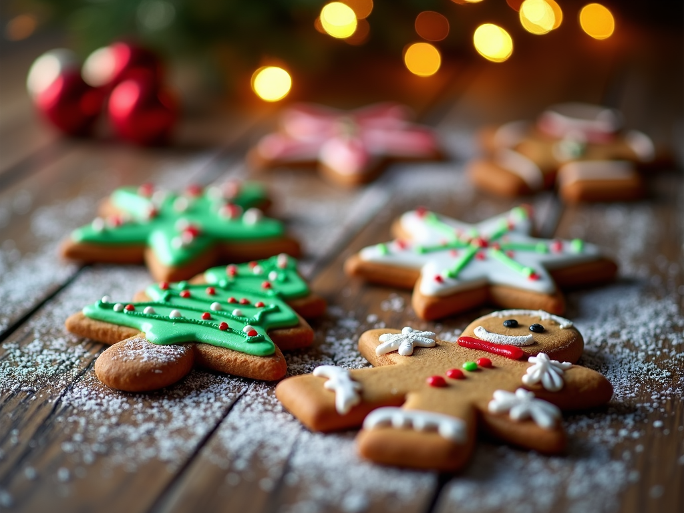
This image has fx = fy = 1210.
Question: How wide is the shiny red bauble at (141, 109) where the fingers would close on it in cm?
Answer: 3.1

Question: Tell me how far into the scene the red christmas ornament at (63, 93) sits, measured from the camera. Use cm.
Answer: 52.2

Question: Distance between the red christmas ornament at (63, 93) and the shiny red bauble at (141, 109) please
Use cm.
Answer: 3.6

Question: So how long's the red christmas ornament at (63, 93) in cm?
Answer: 3.9

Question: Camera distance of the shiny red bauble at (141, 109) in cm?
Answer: 51.6

